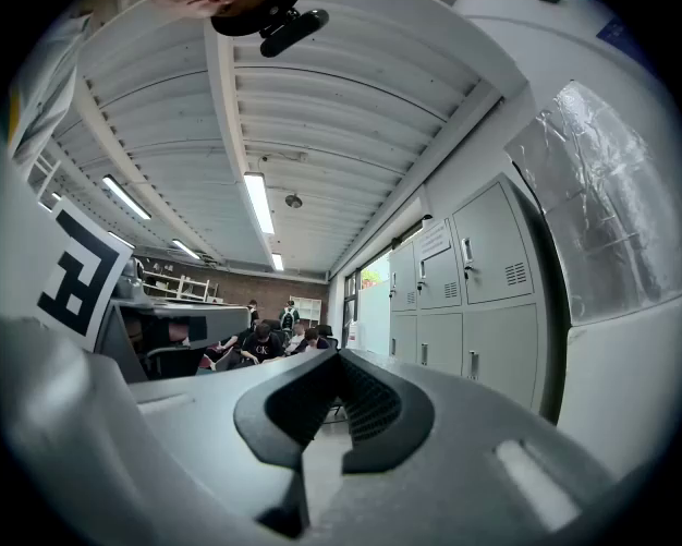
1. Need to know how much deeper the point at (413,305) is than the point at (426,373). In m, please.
0.83
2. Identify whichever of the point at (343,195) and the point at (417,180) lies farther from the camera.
point at (343,195)
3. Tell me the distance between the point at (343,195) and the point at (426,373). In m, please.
2.31
